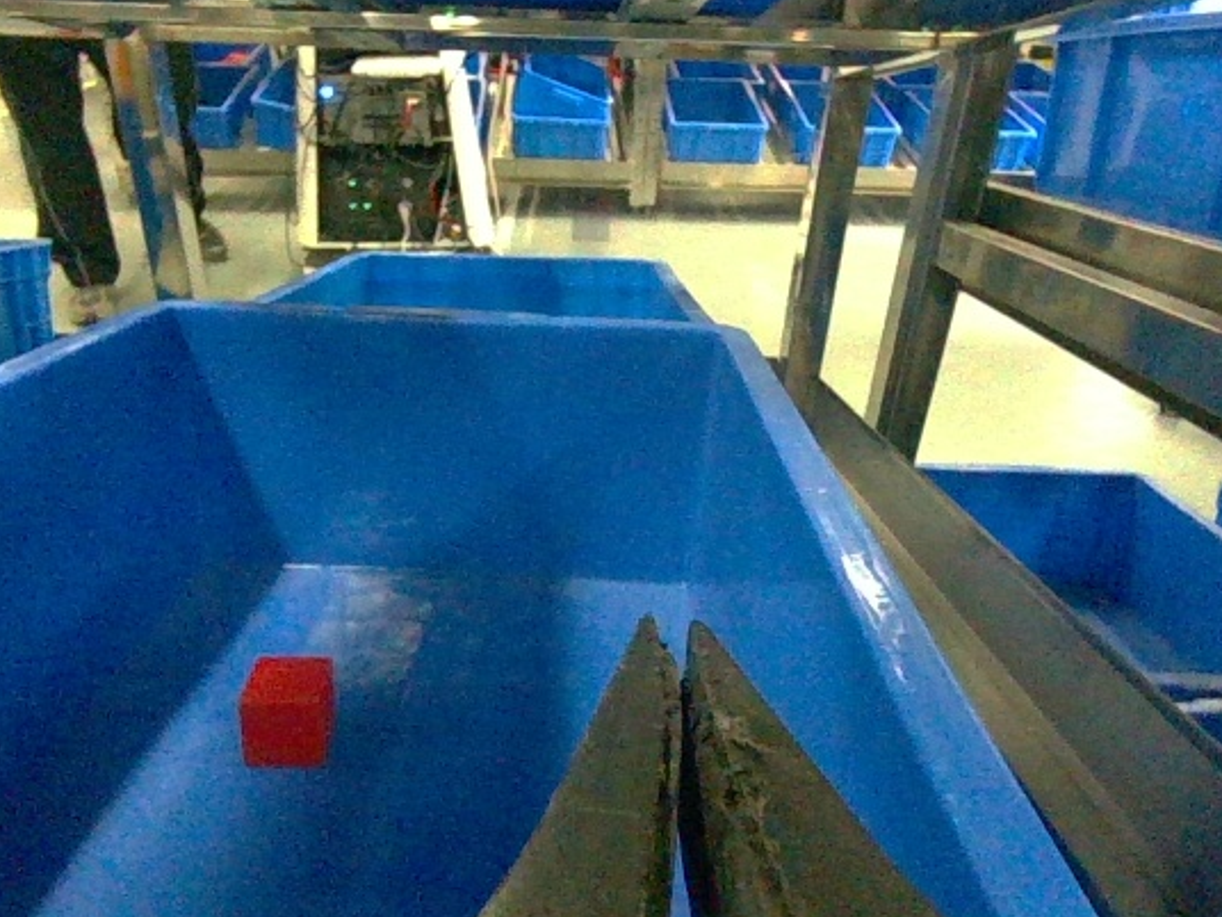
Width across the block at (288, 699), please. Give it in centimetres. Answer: Around 4.0 cm across.
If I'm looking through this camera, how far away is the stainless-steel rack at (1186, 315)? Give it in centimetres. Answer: Roughly 52.1 cm.
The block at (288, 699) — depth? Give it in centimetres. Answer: Roughly 40.1 cm from the viewpoint.
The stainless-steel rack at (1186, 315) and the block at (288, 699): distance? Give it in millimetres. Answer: That's roughly 525 mm.
